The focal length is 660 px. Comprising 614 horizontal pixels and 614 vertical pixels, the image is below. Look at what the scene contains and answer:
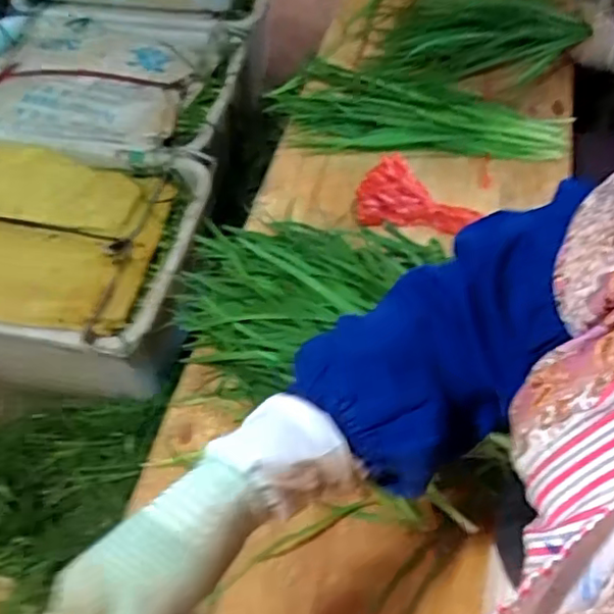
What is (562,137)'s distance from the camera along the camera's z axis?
3.471 feet

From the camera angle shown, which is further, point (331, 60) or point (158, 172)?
point (158, 172)

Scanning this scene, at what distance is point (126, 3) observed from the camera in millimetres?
2000

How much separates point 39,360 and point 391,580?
0.97 metres

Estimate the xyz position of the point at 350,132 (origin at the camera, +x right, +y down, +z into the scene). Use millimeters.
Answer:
(72, -290, 1083)

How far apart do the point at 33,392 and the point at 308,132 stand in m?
0.89

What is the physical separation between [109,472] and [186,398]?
2.356 feet

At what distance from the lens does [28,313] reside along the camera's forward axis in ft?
3.98

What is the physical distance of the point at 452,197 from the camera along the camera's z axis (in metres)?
1.04

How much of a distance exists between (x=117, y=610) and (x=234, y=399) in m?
0.50

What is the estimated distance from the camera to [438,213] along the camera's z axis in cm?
95.1

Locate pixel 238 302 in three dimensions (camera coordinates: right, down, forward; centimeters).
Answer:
(-8.7, -0.6, 83.0)

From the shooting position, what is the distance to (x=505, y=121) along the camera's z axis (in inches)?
42.58

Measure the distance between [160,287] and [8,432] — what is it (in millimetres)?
538

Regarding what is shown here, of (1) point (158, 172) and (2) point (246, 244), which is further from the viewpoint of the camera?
(1) point (158, 172)

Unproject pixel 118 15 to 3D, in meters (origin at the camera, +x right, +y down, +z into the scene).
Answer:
(-0.562, -0.871, 1.961)

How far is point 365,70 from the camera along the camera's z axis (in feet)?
3.95

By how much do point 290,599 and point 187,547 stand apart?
394 mm

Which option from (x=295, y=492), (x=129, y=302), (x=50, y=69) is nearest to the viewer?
(x=295, y=492)

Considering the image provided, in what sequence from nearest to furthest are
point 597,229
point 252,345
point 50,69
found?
point 597,229, point 252,345, point 50,69

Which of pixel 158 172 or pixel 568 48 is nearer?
pixel 568 48

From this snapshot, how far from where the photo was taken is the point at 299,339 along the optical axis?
0.78m

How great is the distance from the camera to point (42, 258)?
130.2 centimetres
